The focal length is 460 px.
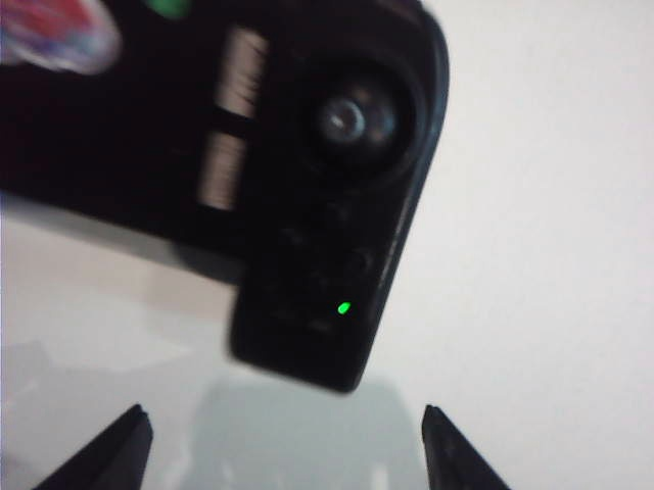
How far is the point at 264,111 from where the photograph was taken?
0.115 metres

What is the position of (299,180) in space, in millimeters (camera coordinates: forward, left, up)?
(111, 8, 15)

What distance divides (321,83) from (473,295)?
0.089 metres

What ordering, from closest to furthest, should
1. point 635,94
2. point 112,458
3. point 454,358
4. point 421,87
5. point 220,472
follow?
point 112,458 → point 421,87 → point 635,94 → point 454,358 → point 220,472

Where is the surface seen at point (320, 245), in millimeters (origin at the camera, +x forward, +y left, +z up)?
(112, 3, 0)

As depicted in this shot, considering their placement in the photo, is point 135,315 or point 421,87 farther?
point 135,315

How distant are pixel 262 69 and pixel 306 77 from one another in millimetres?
15

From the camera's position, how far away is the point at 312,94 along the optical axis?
10.5cm

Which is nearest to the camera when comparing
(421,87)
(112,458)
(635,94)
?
(112,458)

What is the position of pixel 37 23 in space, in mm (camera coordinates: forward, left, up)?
(120, 77, 57)

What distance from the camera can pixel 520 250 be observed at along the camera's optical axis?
0.149 metres

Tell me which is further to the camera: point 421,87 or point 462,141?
point 462,141

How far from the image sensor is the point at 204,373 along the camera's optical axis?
0.587 ft

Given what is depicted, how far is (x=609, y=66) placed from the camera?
0.132 meters

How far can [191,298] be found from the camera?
0.558 ft

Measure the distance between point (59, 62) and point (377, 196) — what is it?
3.55 inches

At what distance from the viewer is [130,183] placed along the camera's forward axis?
125mm

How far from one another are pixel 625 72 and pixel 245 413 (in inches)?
6.75

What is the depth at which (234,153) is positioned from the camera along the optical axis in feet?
0.393

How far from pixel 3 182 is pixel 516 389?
0.569 feet

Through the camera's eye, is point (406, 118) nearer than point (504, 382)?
Yes

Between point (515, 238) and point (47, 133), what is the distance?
0.140 metres

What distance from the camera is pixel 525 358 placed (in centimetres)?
16.0
